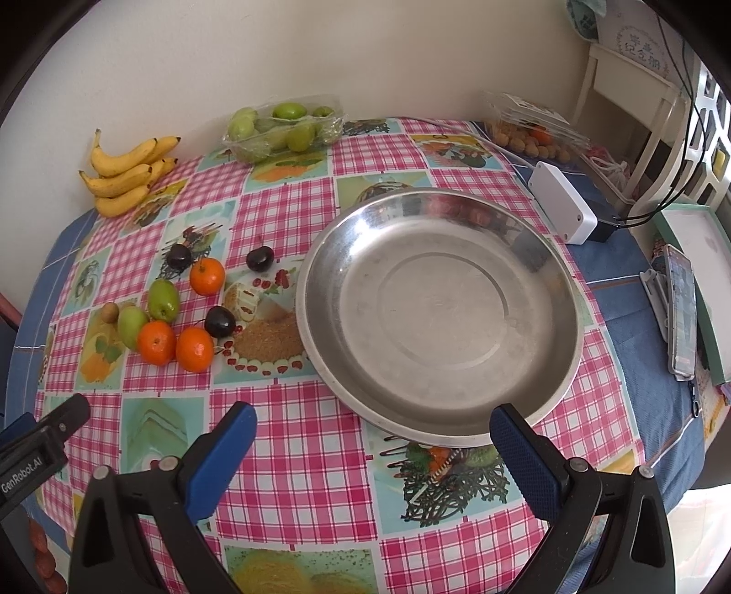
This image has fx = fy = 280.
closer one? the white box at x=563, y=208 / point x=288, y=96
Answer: the white box at x=563, y=208
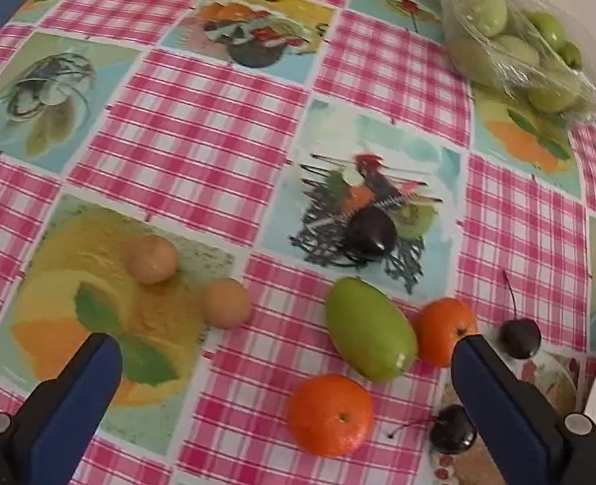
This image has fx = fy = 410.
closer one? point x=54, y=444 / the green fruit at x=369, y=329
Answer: point x=54, y=444
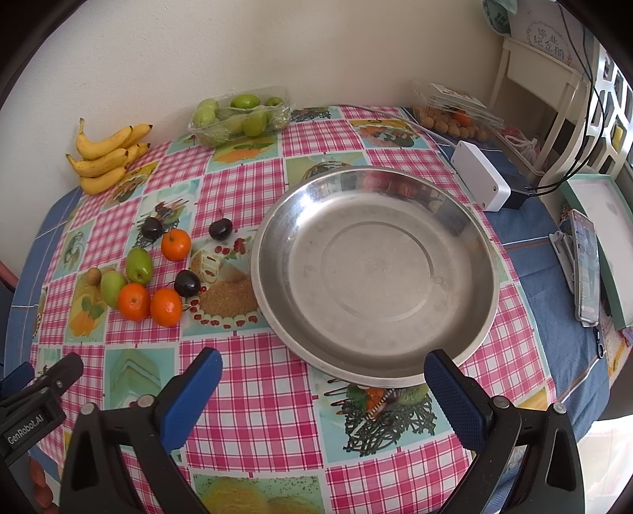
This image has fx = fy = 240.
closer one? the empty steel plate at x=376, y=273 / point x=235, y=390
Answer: point x=235, y=390
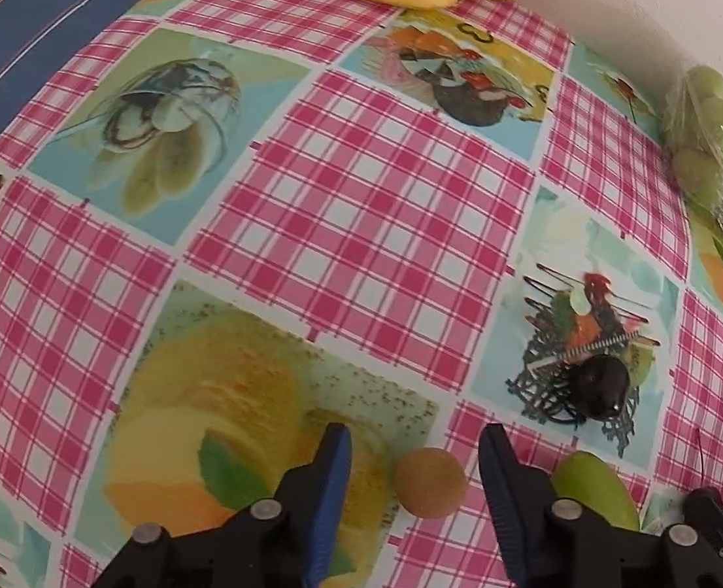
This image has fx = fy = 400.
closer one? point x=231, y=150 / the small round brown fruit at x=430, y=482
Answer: the small round brown fruit at x=430, y=482
